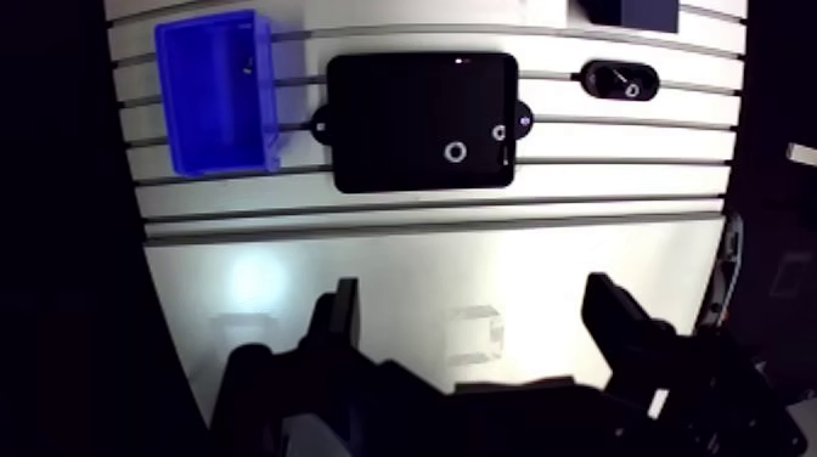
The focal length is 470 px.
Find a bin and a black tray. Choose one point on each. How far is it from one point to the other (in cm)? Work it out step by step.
Bin: pixel (213, 158), depth ~ 46.6 cm
Black tray: pixel (389, 108), depth ~ 48.1 cm
Difference across the image ~ 19.4 cm
Depth difference = 48.1 - 46.6 = 1.5 cm
Distance = sqrt(difference across the image**2 + depth difference**2) = sqrt(19.4**2 + 1.5**2) = 19.5 cm
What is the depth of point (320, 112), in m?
0.478
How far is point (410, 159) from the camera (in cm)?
50.4
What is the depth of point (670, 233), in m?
0.557
